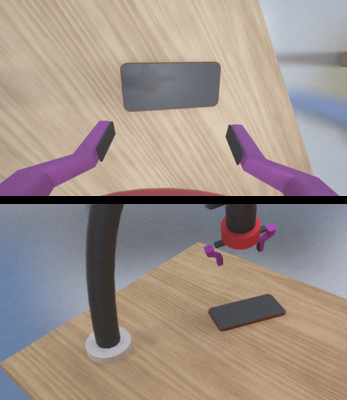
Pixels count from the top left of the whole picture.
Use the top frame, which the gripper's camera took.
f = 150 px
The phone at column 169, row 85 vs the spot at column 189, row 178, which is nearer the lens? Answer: The phone at column 169, row 85
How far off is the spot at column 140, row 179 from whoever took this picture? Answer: 28.0 cm
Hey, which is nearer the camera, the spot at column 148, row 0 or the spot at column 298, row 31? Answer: The spot at column 148, row 0
